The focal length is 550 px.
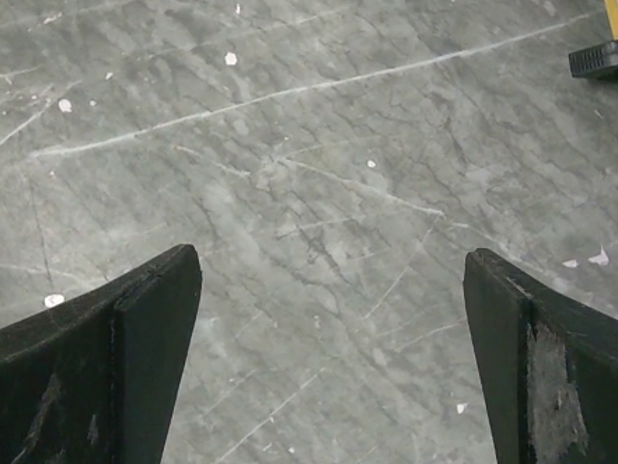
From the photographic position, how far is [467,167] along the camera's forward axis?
11.44 inches

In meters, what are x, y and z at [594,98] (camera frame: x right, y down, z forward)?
(0.158, -0.073, 0.288)

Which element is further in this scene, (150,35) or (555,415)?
(150,35)

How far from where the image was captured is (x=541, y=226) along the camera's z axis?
285 millimetres

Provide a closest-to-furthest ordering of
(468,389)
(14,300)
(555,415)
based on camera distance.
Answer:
(555,415) → (468,389) → (14,300)

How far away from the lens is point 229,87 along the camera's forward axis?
30.4 centimetres

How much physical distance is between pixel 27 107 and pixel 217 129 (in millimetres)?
107

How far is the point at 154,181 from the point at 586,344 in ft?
0.847

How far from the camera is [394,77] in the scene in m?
0.297

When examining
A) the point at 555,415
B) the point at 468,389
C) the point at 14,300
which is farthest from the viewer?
the point at 14,300

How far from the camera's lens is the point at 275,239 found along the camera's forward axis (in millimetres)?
295

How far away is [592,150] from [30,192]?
1.003 ft

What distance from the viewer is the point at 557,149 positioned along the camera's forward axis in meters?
0.288

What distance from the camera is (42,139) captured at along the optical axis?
1.014ft

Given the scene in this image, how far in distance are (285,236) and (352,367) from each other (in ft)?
0.250

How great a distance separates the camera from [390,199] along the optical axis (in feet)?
0.959

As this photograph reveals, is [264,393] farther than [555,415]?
Yes

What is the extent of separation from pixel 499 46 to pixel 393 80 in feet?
0.208

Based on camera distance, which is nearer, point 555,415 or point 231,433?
point 555,415

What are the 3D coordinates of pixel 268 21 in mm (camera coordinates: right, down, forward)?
(-23, -118, 305)

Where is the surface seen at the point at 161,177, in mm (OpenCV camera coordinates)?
(-79, -30, 303)

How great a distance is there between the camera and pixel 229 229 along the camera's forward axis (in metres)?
0.298

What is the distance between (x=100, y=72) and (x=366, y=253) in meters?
0.178
